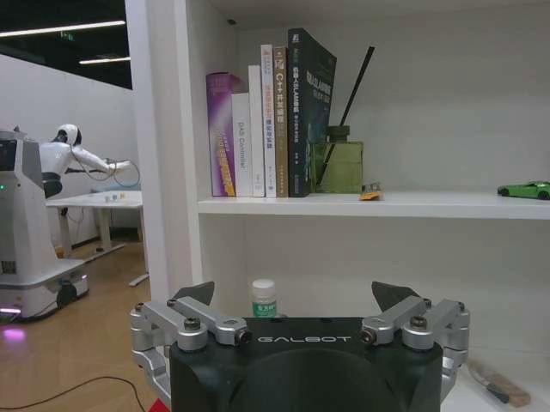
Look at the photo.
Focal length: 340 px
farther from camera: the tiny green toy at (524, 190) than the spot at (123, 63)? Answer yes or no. No
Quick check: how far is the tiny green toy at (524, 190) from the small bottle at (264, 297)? 0.43 m
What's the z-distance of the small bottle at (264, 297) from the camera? 0.56 m
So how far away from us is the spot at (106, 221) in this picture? 3.84 m
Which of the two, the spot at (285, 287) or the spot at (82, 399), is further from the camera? The spot at (82, 399)
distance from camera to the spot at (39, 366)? 1.90 m
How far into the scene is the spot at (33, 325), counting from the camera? 2.33 m
